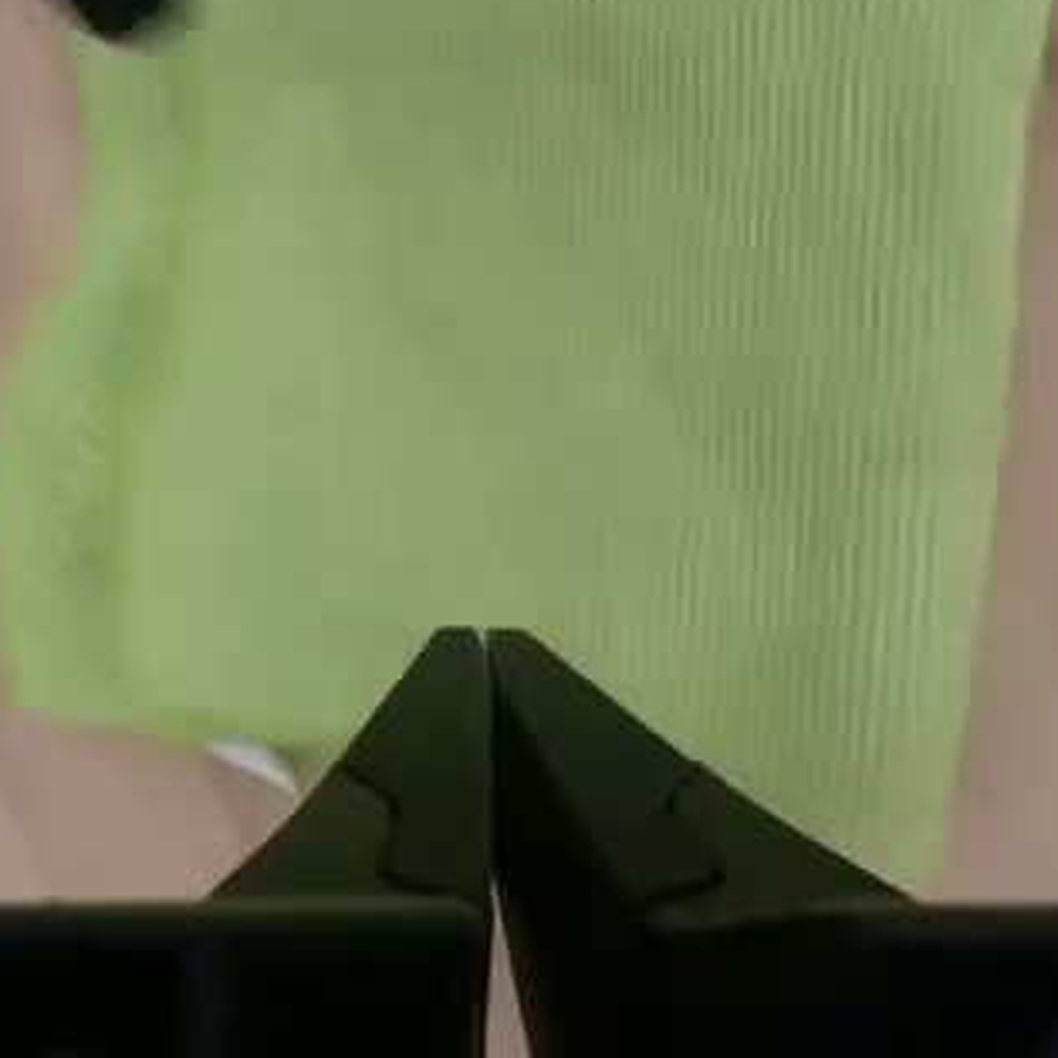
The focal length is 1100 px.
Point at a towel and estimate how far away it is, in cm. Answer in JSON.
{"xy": [606, 312], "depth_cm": 18.7}
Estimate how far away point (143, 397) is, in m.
0.219
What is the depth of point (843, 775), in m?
0.172
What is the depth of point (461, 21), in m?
0.197
